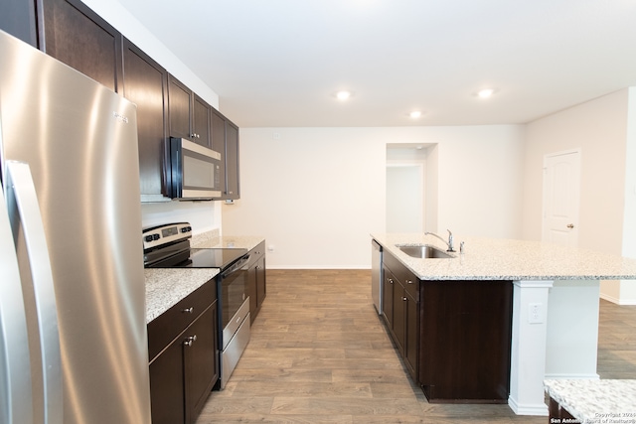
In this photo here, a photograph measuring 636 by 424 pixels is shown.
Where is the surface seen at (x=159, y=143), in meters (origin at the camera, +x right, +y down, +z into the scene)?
(-1.06, -0.46, 1.85)

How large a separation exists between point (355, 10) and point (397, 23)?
36cm

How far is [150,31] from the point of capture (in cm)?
209

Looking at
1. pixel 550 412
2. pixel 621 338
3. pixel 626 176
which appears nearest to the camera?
pixel 550 412

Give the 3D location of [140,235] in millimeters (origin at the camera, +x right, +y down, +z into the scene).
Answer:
(-618, 83, 966)

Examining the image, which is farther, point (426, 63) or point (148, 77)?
point (426, 63)

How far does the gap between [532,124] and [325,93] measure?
3.89 m

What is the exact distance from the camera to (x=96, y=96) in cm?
77

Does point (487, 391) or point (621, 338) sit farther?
point (621, 338)

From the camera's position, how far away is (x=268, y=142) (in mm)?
5133

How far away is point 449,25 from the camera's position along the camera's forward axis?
6.73ft

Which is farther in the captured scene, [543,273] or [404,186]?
[404,186]

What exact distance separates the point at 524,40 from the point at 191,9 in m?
2.56

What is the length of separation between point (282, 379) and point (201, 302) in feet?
3.07

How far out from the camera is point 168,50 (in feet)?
7.70

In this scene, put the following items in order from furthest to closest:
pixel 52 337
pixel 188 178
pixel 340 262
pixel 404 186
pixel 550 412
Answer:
pixel 404 186, pixel 340 262, pixel 188 178, pixel 550 412, pixel 52 337

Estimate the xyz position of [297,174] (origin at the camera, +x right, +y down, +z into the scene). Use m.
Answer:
(-0.38, -0.70, 5.15)

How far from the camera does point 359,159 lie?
513cm

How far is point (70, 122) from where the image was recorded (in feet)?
2.22

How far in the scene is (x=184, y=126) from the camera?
7.20 feet

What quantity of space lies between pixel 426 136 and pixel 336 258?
2817 mm

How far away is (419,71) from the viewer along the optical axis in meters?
2.83

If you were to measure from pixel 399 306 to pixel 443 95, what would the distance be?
272 cm
